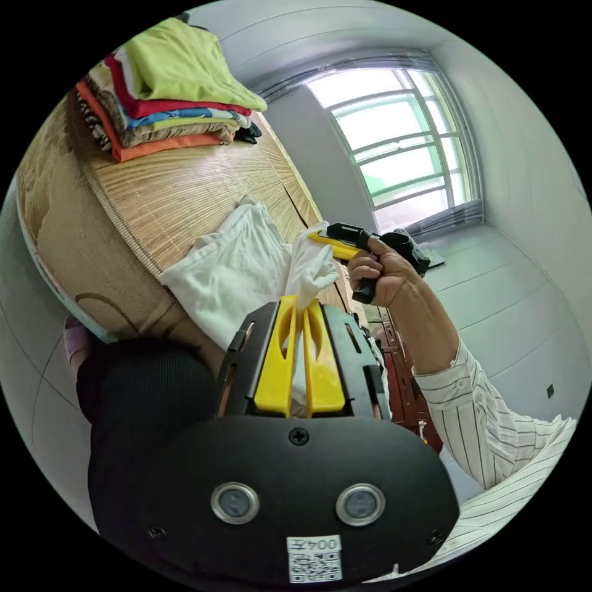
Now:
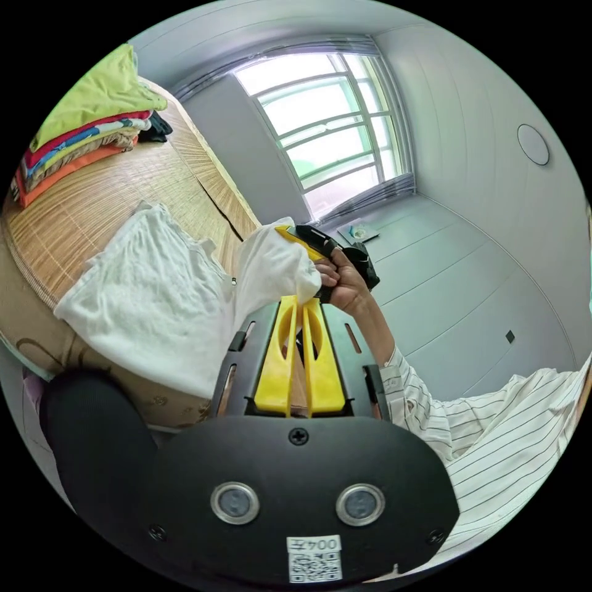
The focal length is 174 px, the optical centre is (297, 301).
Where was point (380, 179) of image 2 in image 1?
[450, 203]
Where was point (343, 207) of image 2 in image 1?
[412, 229]
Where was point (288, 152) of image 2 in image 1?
[362, 167]
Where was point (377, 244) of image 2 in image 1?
[442, 272]
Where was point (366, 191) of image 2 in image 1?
[435, 215]
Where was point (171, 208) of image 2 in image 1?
[268, 208]
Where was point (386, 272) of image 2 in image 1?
[449, 303]
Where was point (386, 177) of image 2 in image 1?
[456, 202]
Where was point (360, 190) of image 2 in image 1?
[429, 213]
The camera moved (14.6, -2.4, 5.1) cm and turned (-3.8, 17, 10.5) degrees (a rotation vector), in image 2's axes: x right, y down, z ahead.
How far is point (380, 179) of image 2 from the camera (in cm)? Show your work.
Same point in image 1: (450, 203)
Lens distortion: too large to triangulate
Depth by eye ≈ 427.3 cm
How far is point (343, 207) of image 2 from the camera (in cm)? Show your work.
Same point in image 1: (412, 229)
Lens distortion: too large to triangulate
Depth by eye ≈ 464.0 cm
